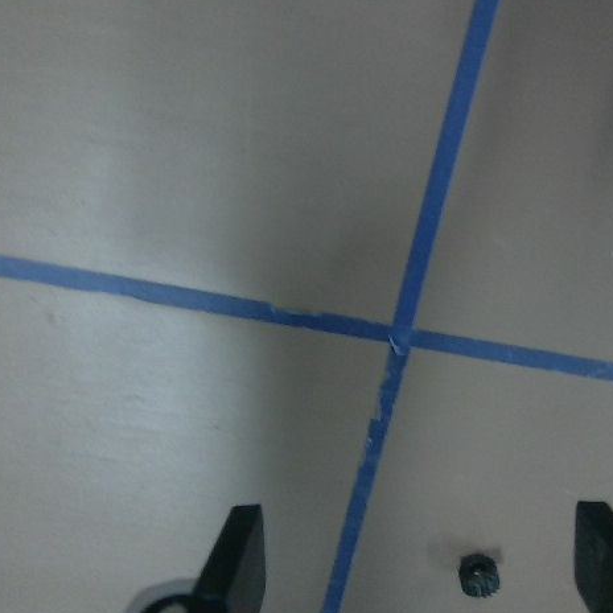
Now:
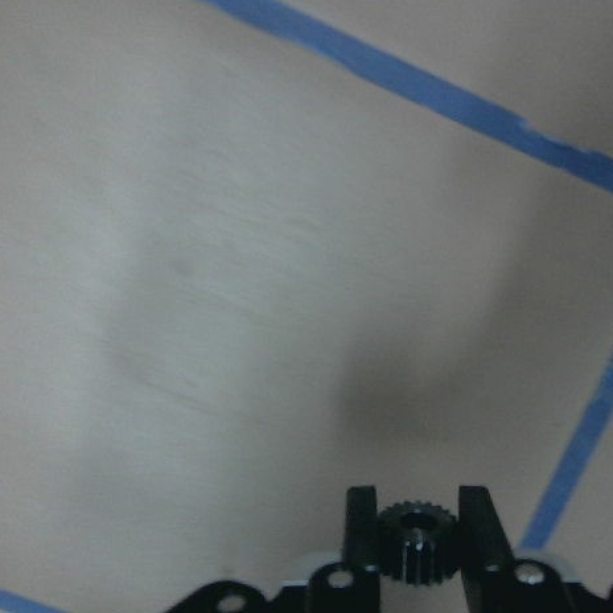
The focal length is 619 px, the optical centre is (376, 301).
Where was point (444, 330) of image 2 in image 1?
[256, 437]
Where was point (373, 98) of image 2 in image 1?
[168, 310]
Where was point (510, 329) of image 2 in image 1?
[300, 428]
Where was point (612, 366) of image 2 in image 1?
[374, 437]
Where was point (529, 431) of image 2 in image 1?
[331, 486]
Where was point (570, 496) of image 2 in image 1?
[370, 520]
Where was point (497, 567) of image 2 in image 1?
on the gripper
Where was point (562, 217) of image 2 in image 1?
[313, 355]
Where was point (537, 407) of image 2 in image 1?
[332, 470]
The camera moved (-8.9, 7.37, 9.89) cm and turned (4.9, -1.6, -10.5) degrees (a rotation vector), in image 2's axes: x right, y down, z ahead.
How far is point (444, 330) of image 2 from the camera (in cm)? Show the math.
Match in image 1: (256, 437)
Lens distortion: small
Without the rotation = (256, 437) rotated by (-4.9, 1.6, 10.5) degrees = (243, 469)
Parallax in x = 243 - 444 = -201 px
Pixels from centre = 243 - 376 = -133 px
Depth = (focal length * move right - pixels from centre * move ahead) / parallax = (619 * (-8.9) - (-133) * 9.89) / (-201) = (-5509.1 - (-1315.37)) / (-201) = -4193.73 / (-201) = 20.9 cm
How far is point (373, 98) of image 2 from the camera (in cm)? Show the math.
Match in image 1: (168, 310)
Lens distortion: small
Without the rotation = (168, 310) rotated by (-4.9, 1.6, 10.5) degrees = (184, 326)
Parallax in y = 326 - 98 = 228 px
Pixels from centre = 326 - 301 = 25 px
Depth = (focal length * move down - pixels from centre * move ahead) / parallax = (619 * 7.37 - 25 * 9.89) / 228 = (4562.03 - 247.25) / 228 = 4314.78 / 228 = 18.9 cm
